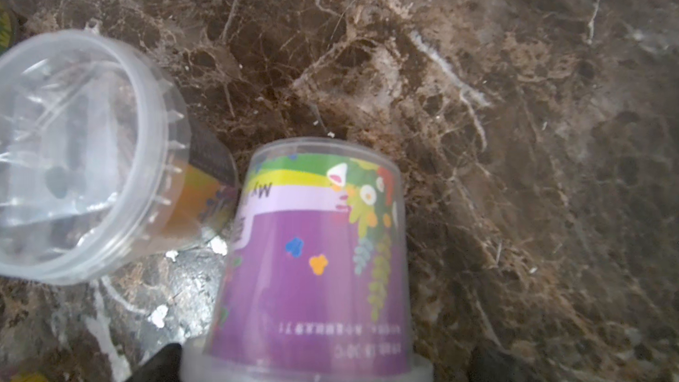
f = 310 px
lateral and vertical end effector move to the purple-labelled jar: Left: 0.006m, up: 0.030m
